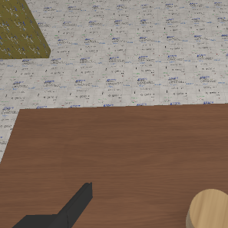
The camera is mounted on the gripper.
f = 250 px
Out of the cylinder at (211, 217) and the surface at (117, 207), the one further from the camera is the surface at (117, 207).
Out of the surface at (196, 131) and the surface at (95, 86), the one further from the camera is the surface at (95, 86).
Out of the surface at (209, 109) and the surface at (80, 12), the one further from the camera is the surface at (80, 12).
Out of the surface at (156, 100) and the surface at (48, 156), the one further from the camera is the surface at (156, 100).
The segment joining the surface at (80, 12) and the cylinder at (211, 217) has a length of 2092 millimetres.
